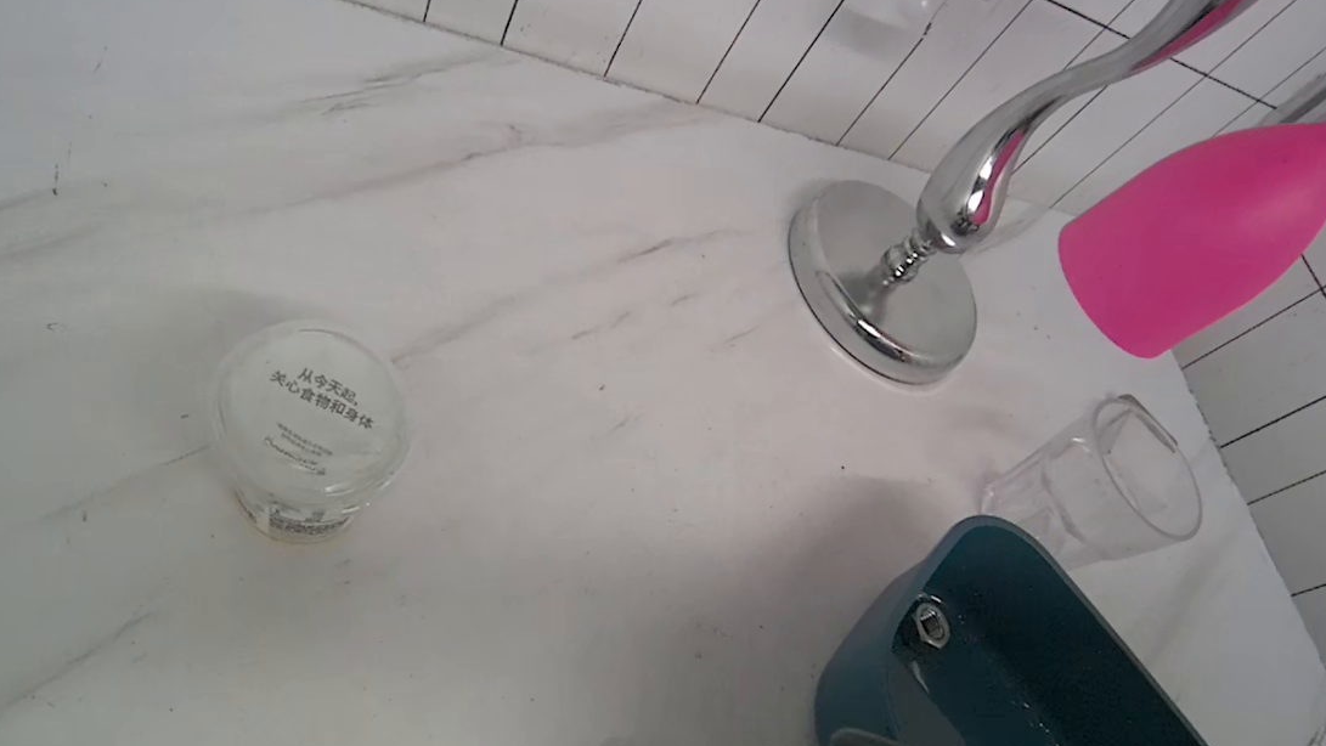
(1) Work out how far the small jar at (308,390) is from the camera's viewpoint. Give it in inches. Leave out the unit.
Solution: 11.7
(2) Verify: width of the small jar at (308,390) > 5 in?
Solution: No.
